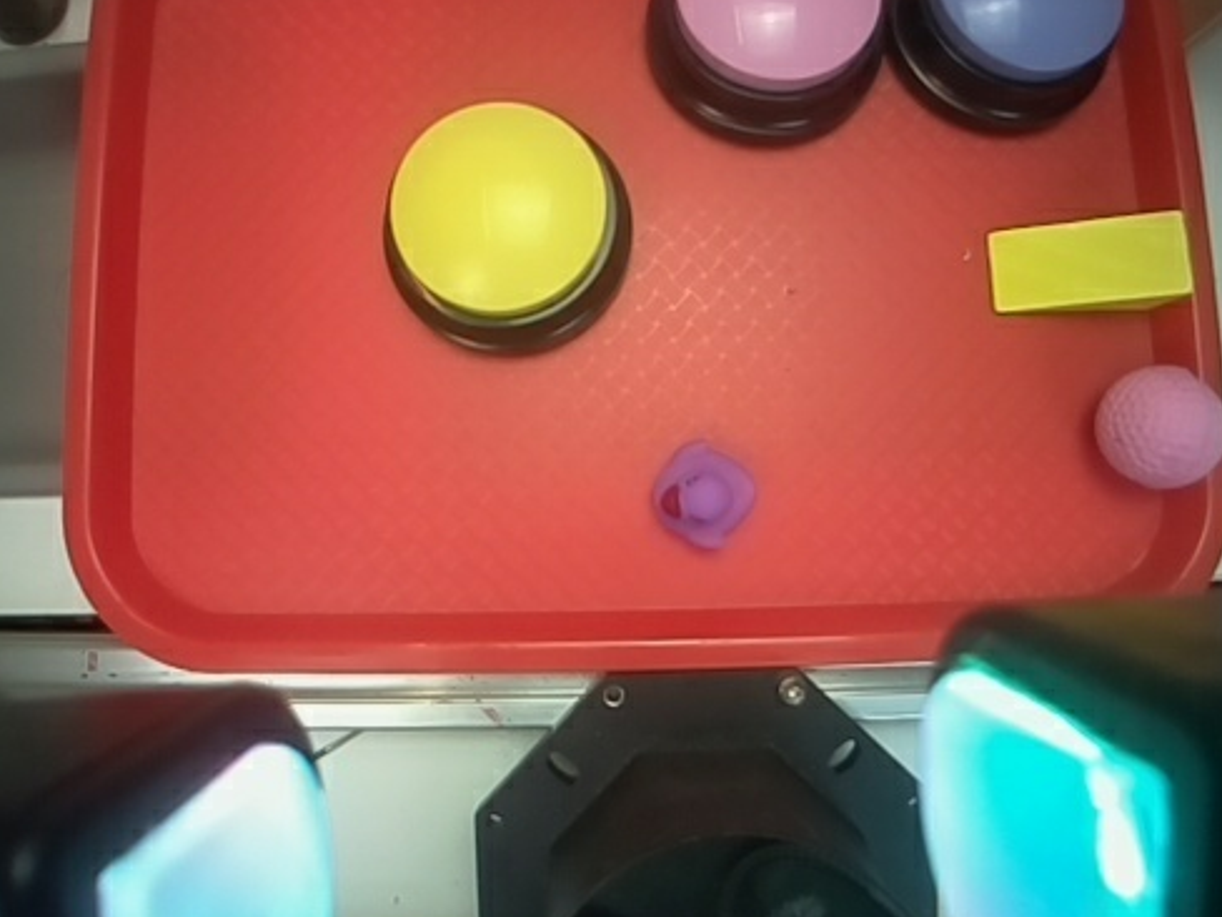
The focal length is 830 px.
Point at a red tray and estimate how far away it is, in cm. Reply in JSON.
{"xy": [251, 507], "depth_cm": 28.8}
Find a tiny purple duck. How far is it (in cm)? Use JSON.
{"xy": [704, 497], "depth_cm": 26.5}
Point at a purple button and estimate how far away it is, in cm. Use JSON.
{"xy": [1025, 1], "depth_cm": 27.1}
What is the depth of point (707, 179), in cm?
29.8
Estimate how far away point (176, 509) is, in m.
0.29
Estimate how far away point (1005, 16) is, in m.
0.27
